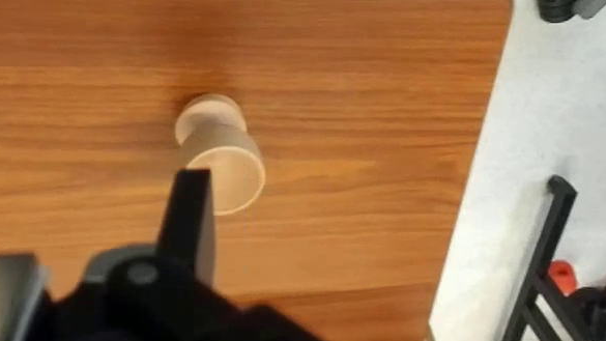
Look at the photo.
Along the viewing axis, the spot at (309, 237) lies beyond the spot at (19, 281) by 434 millimetres.
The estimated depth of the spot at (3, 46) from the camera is 420 millimetres.
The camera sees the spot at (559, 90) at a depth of 1297 millimetres.
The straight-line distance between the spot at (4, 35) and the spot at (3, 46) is 6 millimetres.
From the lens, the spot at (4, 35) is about 417 millimetres away.
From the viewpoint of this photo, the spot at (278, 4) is 444 millimetres away.
